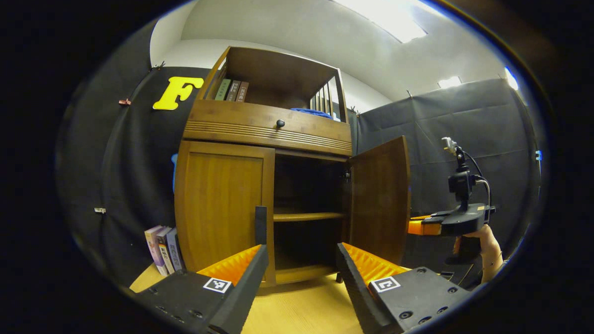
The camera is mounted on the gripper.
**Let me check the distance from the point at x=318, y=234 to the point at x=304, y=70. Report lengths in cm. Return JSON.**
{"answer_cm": 98.7}

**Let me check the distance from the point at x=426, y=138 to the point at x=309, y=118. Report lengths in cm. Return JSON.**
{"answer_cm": 94.2}

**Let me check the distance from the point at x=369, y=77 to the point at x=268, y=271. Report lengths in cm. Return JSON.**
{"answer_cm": 305.5}

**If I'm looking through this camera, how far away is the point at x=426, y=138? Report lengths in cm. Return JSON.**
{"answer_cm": 85.0}

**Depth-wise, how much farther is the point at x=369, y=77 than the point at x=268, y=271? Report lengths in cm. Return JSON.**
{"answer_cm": 173.8}

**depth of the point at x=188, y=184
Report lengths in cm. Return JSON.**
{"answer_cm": 35.4}

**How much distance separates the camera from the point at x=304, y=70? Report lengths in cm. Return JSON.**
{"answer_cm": 72.5}

